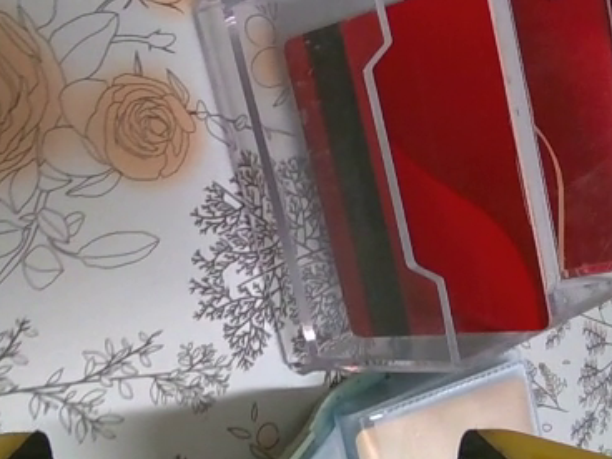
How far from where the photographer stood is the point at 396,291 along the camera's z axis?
175 millimetres

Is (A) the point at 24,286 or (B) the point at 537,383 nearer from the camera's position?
(A) the point at 24,286

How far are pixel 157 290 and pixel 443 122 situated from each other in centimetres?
8.1

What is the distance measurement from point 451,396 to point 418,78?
9.1 centimetres

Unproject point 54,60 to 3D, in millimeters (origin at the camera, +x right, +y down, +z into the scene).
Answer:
(-58, -39, 144)

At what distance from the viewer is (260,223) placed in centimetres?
17.8

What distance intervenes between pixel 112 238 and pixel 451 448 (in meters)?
0.11

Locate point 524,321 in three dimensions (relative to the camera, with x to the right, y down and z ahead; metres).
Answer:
(0.053, 0.022, 0.163)

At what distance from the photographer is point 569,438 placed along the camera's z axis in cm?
27.2

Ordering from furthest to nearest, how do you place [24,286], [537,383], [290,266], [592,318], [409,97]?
[592,318]
[537,383]
[290,266]
[409,97]
[24,286]

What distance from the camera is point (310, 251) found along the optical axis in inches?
7.39

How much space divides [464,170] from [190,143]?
6.8cm

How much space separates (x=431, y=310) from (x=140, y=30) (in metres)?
0.10

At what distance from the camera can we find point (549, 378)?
0.26 meters

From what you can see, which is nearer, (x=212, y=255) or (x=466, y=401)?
(x=212, y=255)

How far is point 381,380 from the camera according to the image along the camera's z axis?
197mm

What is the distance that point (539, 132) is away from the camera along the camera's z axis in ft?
0.55

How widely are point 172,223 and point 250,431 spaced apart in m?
0.06

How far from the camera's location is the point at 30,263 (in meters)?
0.14

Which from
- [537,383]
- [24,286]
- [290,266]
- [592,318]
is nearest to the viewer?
[24,286]

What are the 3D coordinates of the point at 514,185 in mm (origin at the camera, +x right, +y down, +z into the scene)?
(48, -10, 157)

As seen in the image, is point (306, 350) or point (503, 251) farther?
point (306, 350)

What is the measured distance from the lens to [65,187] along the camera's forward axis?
0.14 meters
